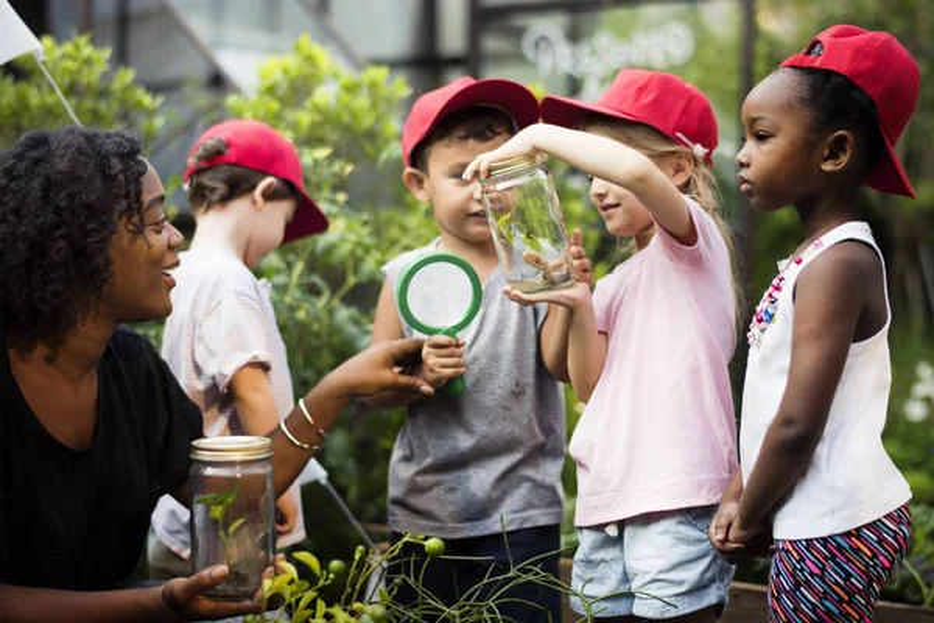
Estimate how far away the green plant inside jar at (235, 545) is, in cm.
174.3
